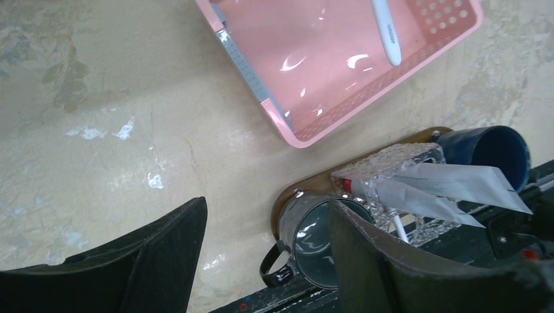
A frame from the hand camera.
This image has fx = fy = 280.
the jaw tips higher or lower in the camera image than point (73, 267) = Higher.
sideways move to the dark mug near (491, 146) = 276 mm to the right.
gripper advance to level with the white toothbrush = 150 mm.
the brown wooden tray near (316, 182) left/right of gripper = Right.
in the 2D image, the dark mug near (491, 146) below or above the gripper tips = Above.
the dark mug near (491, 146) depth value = 355 mm.
